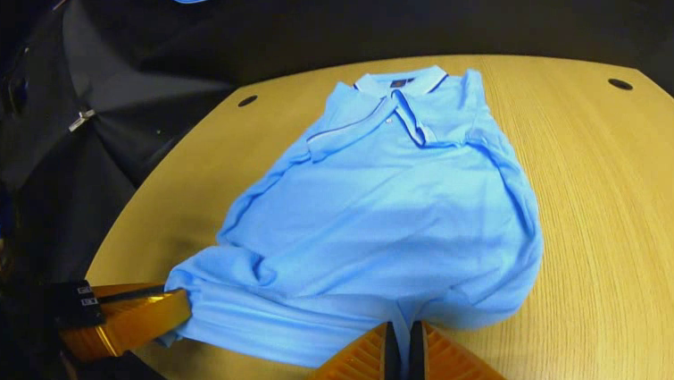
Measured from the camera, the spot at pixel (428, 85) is 18.5 in away.
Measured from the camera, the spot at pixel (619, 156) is 8.5 in away.
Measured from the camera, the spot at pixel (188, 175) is 20.1 in away.
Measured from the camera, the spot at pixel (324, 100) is 21.5 in away.
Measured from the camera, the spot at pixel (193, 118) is 32.6 in away.
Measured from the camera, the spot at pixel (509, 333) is 5.9 in away.
